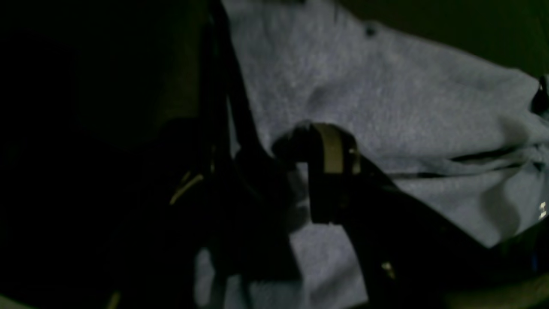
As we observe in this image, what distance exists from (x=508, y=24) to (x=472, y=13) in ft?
0.250

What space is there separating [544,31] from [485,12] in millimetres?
159

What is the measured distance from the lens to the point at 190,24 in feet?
0.361

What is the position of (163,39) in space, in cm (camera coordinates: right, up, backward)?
(-5.3, 5.4, -10.6)

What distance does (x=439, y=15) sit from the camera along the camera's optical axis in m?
0.196

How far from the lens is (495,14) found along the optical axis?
23.9 centimetres

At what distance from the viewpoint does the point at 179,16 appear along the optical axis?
0.358 ft

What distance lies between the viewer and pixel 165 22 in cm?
10.7

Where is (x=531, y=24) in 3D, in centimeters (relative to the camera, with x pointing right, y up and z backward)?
(31.3, 16.5, -28.0)

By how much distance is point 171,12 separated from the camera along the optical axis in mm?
107

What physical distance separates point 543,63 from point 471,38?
0.597 feet

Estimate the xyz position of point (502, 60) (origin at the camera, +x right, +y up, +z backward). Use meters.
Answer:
(0.236, 0.102, -0.242)

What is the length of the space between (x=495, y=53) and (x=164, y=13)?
0.307 metres

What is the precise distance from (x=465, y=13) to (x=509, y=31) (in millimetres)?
90

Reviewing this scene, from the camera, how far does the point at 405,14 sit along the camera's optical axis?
176mm

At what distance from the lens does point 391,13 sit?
0.169m

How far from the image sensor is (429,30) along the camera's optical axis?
0.610ft

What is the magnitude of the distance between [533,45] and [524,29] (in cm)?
2.9
